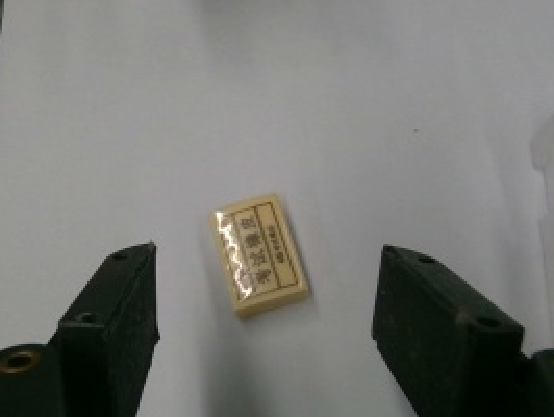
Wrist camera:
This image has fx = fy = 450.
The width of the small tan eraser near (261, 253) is 2.2 centimeters.
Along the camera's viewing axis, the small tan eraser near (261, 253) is 13.4 centimeters out.
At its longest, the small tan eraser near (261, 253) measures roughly 3.3 centimeters.
